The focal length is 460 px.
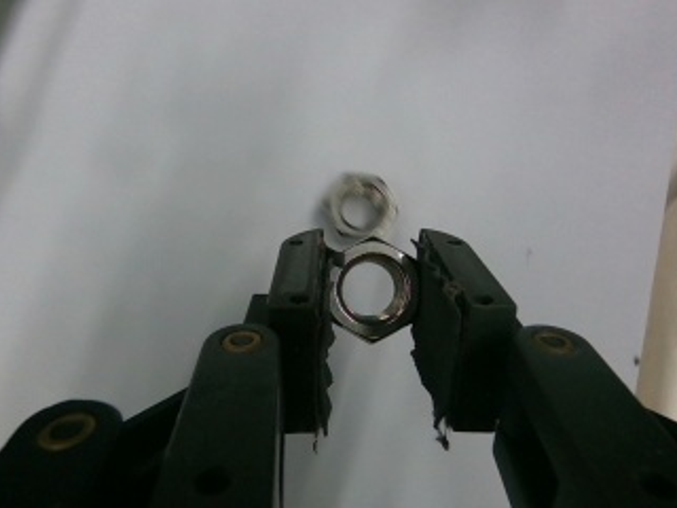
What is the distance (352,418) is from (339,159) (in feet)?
0.278

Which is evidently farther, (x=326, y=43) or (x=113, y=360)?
(x=326, y=43)

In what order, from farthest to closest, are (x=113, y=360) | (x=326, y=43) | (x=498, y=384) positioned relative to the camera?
(x=326, y=43), (x=113, y=360), (x=498, y=384)

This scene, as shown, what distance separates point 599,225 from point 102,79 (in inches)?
7.06

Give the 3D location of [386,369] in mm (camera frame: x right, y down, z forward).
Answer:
(15, 37, 148)

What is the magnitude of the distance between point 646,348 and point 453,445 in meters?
0.088

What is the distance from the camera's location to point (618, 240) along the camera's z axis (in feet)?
0.521

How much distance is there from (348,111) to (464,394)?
0.379ft

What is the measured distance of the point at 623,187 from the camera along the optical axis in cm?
16.2

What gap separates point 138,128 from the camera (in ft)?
0.509

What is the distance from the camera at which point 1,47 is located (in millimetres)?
156

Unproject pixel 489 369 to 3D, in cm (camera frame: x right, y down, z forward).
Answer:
(2.2, 1.7, 6.9)

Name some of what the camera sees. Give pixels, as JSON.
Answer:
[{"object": "steel hex nut", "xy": [373, 293]}]

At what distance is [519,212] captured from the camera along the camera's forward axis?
15.8cm

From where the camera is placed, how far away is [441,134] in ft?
0.527

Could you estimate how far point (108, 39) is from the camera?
15.9cm

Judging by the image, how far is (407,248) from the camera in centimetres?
15.4

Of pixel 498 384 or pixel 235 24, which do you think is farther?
pixel 235 24
